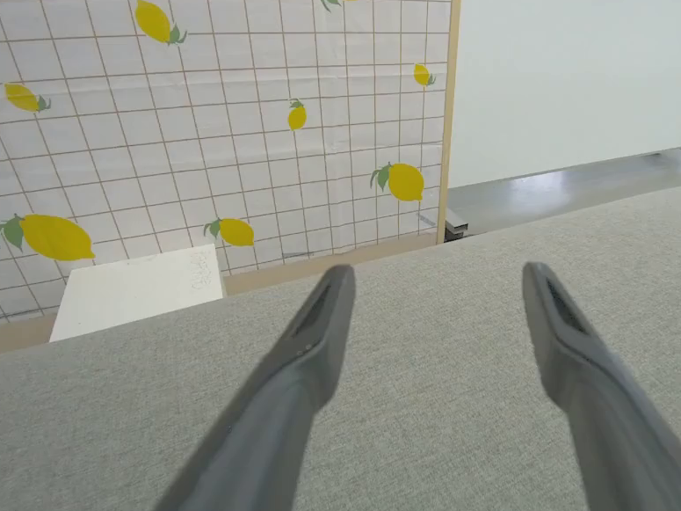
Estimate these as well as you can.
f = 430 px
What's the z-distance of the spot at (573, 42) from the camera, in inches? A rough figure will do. around 40 in
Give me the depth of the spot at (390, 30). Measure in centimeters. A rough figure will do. around 71 cm
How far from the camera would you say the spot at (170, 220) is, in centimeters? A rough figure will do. around 77 cm
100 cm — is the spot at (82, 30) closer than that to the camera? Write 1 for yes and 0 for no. 1
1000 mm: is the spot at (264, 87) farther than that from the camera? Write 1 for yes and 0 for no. 0
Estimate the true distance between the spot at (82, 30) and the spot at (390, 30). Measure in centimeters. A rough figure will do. around 44 cm
